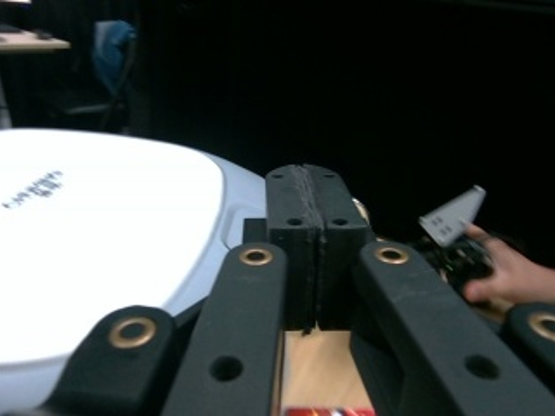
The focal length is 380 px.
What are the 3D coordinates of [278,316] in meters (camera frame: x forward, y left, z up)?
(0.060, 0.000, -0.017)

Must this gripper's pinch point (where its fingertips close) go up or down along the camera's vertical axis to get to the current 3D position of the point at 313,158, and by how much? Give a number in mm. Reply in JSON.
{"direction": "up", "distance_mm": 175}

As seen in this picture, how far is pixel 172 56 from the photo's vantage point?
4.926ft

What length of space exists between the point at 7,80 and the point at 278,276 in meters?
2.38

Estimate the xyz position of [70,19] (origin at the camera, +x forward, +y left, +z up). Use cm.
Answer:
(200.9, 112.0, 101.7)

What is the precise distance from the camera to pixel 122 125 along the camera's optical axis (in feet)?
6.71

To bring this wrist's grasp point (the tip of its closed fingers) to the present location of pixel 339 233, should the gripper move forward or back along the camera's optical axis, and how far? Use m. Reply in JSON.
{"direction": "back", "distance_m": 0.027}

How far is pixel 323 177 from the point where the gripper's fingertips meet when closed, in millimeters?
13

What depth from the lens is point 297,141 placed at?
1.35 m

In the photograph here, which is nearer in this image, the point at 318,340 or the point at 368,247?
the point at 368,247

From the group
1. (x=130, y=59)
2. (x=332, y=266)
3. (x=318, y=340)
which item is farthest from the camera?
(x=130, y=59)

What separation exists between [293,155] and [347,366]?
1026 mm

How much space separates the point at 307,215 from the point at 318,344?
0.38m

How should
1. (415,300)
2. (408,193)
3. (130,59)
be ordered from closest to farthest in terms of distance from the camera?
(415,300) < (408,193) < (130,59)

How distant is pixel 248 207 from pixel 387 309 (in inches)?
4.88

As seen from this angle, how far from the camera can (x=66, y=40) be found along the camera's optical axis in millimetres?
2025

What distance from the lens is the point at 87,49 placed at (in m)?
2.11

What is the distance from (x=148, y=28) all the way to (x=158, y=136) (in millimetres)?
421

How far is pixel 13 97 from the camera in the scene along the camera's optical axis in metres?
1.94

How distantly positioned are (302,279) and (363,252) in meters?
0.02

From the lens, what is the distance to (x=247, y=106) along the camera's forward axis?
1459 mm

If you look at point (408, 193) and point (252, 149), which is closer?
point (408, 193)

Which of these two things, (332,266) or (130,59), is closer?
(332,266)

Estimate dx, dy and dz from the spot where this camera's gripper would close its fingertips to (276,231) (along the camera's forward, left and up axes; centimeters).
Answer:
(-2.7, 0.9, -0.3)

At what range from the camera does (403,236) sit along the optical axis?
1.14m

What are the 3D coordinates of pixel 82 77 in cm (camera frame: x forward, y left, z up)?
(212.4, 111.2, 74.7)

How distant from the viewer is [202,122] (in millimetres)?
1641
